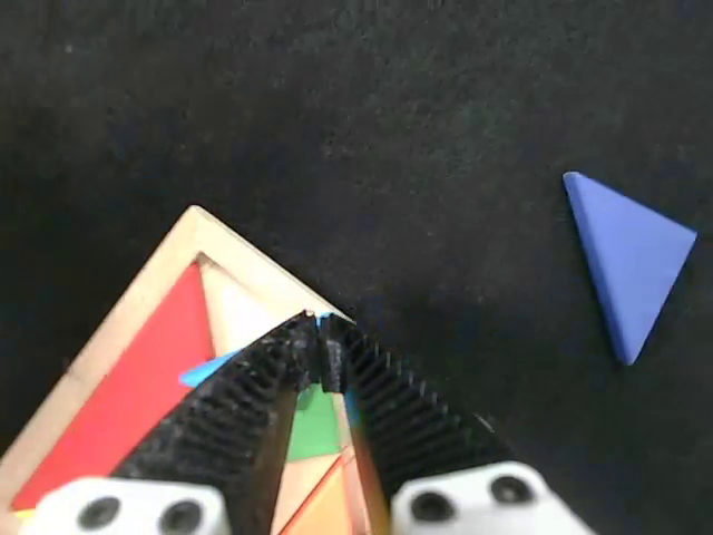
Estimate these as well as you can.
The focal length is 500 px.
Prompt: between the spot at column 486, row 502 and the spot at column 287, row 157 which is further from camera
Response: spot at column 287, row 157

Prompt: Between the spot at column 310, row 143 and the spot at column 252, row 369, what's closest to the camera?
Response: spot at column 252, row 369

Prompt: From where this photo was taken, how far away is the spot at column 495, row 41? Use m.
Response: 0.167

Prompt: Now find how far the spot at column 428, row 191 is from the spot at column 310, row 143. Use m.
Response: 0.042

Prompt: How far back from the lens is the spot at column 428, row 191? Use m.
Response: 0.169

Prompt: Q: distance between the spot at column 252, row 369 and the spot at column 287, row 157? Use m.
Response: 0.079

